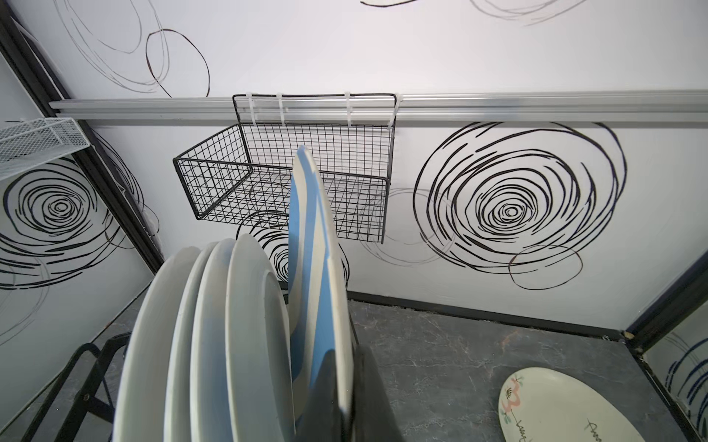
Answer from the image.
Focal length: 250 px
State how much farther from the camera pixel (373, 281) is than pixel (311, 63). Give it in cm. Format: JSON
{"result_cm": 23.6}
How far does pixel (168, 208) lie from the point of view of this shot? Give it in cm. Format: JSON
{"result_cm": 64.8}
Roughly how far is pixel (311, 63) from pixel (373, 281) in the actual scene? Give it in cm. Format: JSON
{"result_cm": 45.3}
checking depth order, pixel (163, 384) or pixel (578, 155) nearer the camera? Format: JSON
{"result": "pixel (163, 384)"}
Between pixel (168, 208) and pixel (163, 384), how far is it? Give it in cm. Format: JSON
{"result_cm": 66.9}
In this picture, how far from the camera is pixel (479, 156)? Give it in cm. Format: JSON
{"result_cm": 40.7}
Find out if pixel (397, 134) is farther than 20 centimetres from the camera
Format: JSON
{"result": true}
